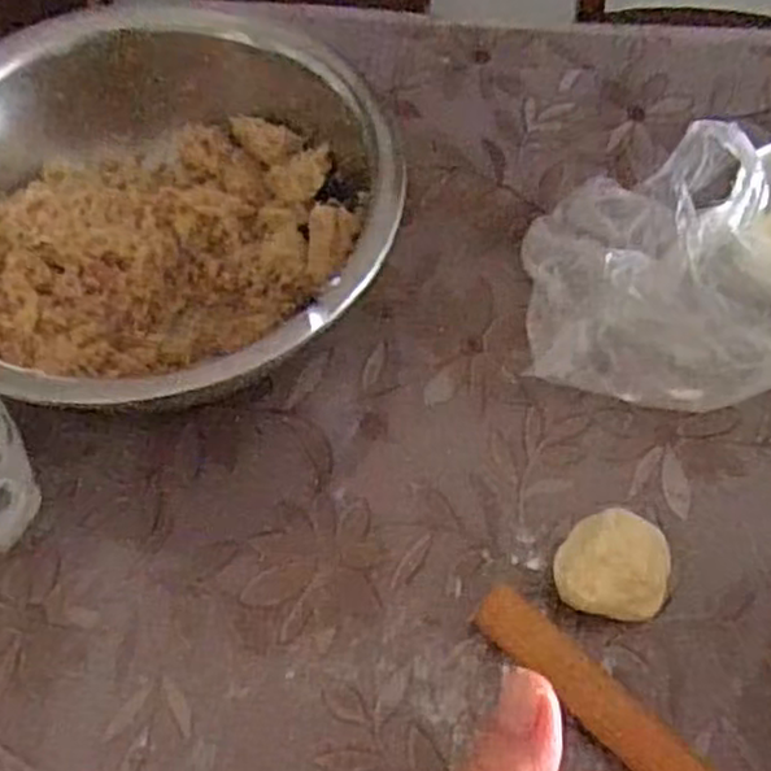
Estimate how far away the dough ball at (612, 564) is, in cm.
50.7
